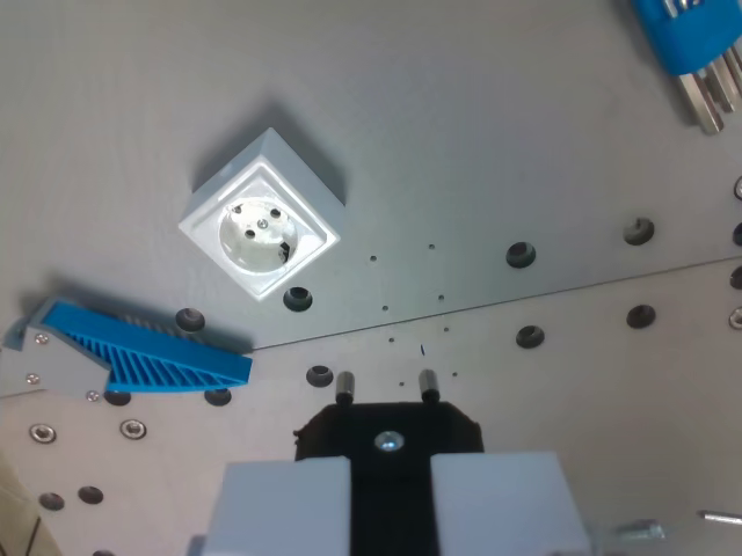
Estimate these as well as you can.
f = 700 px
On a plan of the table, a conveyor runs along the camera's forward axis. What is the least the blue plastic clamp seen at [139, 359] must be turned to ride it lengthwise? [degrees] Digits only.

67

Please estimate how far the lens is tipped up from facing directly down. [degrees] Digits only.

29

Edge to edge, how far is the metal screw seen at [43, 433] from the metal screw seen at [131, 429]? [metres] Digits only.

0.04

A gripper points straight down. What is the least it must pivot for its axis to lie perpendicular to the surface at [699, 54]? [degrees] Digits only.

8

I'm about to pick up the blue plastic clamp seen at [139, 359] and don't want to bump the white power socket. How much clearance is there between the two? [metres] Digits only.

0.07

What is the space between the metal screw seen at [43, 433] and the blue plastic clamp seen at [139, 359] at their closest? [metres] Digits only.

0.09

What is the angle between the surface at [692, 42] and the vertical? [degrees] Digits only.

79

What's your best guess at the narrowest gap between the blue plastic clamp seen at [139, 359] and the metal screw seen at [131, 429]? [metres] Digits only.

0.06

